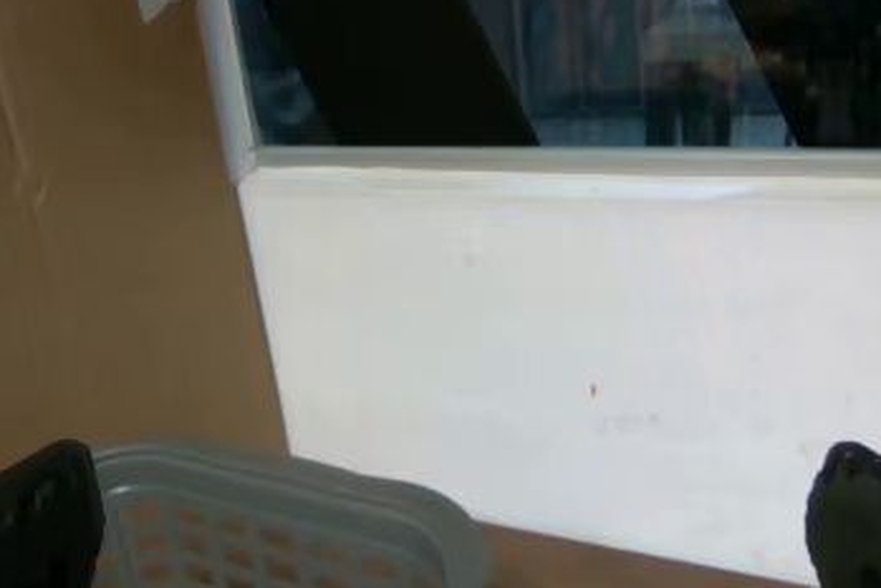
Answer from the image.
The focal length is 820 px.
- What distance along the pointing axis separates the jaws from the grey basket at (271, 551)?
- 274 mm along the approach axis.
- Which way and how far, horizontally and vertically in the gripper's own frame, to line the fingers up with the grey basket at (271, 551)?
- Shift 105 mm left and 333 mm down.
